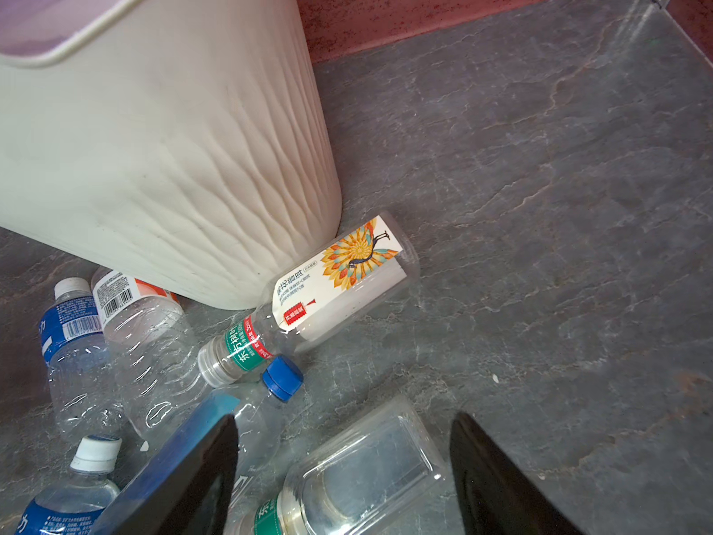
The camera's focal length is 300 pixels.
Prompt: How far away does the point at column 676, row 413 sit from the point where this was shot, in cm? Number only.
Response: 22.8

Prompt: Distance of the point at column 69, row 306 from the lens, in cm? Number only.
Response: 28.5

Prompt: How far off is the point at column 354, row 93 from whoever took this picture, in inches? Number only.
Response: 16.0

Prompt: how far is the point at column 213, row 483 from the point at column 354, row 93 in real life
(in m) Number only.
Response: 0.431

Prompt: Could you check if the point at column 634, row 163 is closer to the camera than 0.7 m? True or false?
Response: true

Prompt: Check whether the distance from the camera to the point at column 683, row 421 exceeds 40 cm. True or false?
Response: false

